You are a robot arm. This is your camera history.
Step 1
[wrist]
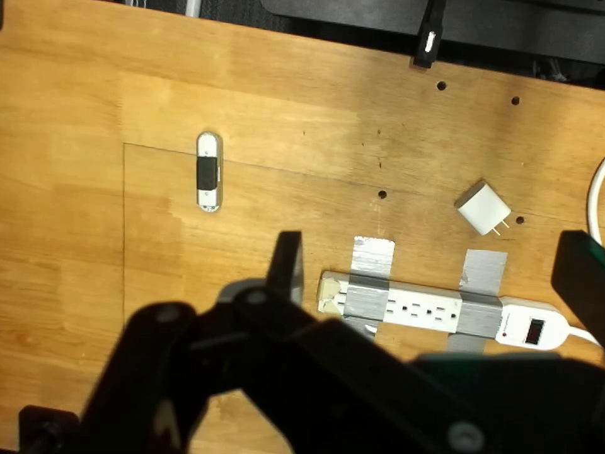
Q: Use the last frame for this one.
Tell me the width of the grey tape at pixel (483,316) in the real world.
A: about 4.7cm
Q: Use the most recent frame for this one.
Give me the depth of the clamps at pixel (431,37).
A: about 47.1cm
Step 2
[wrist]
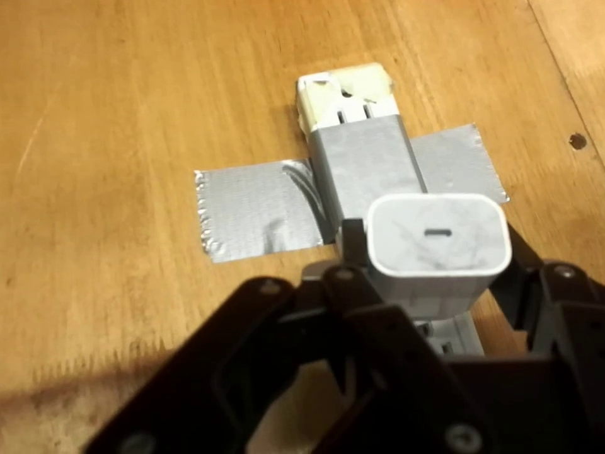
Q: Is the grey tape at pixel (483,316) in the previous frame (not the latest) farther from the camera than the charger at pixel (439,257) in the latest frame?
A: yep
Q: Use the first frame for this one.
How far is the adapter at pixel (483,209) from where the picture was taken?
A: about 50.5cm
